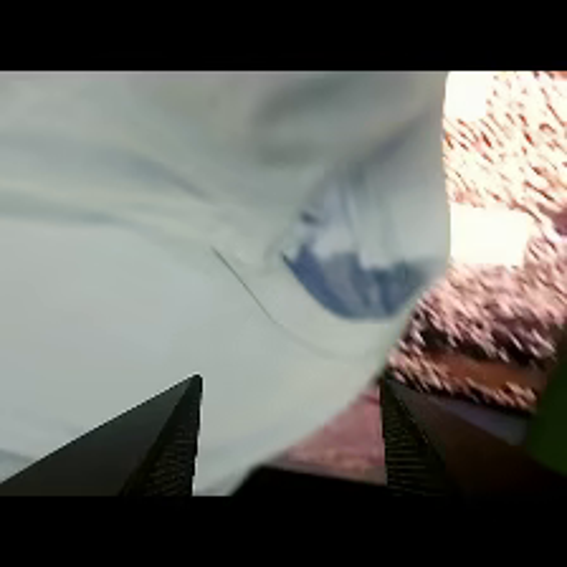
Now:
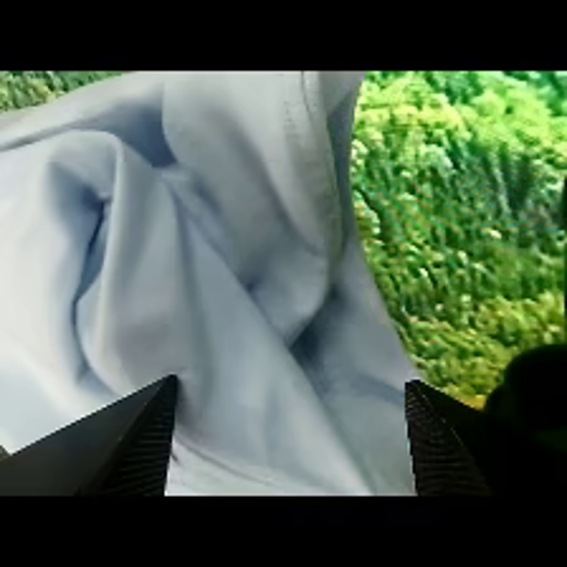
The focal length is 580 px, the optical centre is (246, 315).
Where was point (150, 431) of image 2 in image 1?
on the gripper
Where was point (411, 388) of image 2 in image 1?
on the gripper
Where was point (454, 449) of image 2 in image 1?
on the gripper
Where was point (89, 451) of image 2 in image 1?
on the gripper
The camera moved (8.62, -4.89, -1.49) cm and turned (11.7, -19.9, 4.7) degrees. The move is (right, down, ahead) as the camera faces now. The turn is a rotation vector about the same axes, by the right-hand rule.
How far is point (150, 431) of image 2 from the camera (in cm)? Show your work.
In image 1: it moves with the camera, so can't triangulate
Depth by eye ≈ 14.3 cm
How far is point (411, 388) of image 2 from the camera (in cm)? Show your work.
In image 1: it moves with the camera, so can't triangulate
Depth by eye ≈ 16.0 cm
